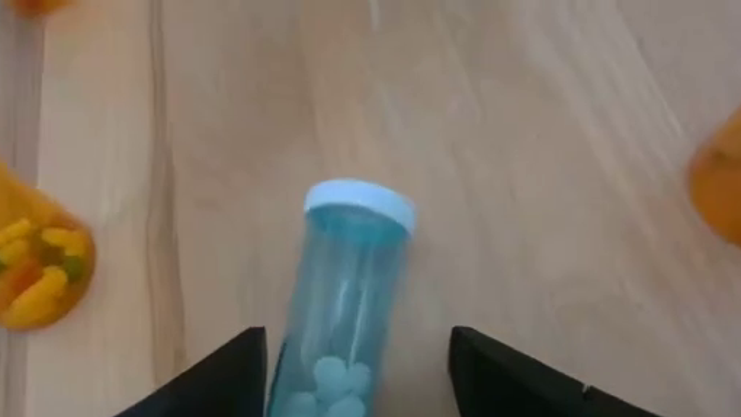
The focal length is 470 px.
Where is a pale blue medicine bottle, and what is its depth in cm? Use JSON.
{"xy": [336, 337], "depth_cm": 10.1}
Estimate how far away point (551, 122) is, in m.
0.128
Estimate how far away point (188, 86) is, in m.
0.155
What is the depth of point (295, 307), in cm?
10.5
